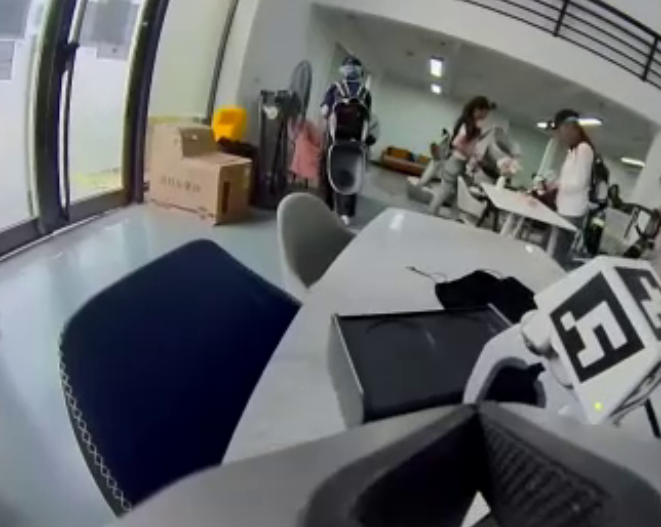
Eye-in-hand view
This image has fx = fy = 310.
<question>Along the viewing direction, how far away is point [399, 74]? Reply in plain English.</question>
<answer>5.07 meters or so.</answer>
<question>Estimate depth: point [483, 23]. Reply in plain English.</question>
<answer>Estimated at 2.67 meters.</answer>
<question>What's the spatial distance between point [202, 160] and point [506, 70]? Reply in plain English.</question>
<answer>Roughly 3.72 meters in a straight line.</answer>
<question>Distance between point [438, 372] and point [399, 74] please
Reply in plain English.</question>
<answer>About 6.02 meters.</answer>
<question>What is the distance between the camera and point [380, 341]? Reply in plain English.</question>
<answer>Roughly 0.34 meters.</answer>
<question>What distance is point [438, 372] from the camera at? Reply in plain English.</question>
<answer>I'd say 0.30 meters.</answer>
